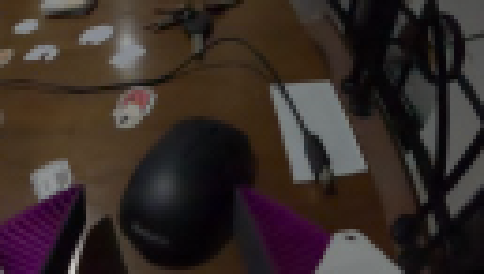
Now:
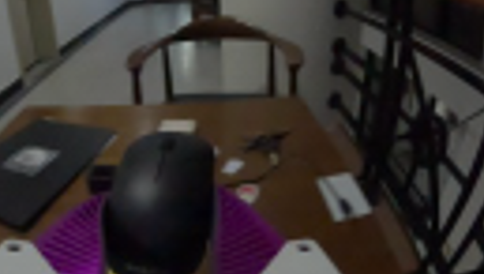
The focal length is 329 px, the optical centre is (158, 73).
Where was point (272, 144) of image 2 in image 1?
[201, 20]
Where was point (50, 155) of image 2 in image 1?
out of view
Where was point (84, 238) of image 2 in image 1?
on the gripper
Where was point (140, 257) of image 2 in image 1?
moved
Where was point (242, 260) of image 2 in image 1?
on the gripper
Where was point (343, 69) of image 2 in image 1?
out of view
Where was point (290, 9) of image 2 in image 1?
out of view
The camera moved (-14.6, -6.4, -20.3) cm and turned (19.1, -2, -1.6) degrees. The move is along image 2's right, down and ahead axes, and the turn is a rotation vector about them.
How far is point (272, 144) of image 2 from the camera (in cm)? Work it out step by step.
Same point in image 1: (201, 20)
Lens distortion: too large to triangulate
Estimated depth: about 56.2 cm
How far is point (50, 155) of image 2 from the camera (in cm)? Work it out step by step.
Same point in image 1: out of view, so can't triangulate
Estimated depth: about 59.6 cm
